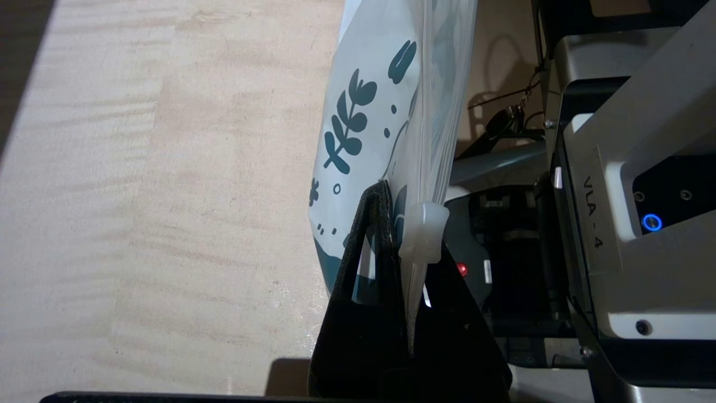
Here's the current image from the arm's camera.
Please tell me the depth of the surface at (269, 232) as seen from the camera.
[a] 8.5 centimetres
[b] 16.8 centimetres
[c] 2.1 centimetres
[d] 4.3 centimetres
b
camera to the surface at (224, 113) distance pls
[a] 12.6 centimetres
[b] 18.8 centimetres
b
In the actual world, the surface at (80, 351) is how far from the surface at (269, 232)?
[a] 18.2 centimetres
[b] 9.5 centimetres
b
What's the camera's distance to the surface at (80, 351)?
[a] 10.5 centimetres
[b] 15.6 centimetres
b
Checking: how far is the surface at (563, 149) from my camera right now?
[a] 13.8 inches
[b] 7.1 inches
a
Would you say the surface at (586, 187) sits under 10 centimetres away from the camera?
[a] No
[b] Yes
a
